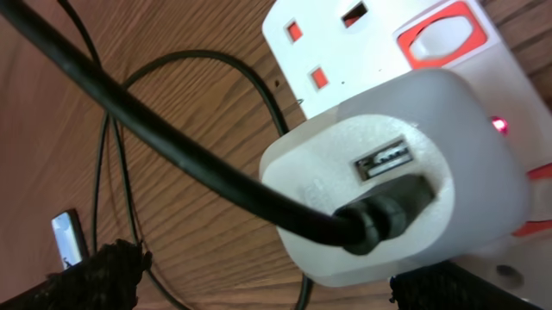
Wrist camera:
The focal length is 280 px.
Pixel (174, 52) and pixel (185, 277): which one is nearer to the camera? Pixel (174, 52)
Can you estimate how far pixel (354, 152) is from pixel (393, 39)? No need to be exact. Approximately 5 centimetres
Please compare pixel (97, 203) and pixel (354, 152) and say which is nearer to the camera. Pixel (354, 152)
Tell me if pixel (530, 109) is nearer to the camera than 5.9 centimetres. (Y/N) N
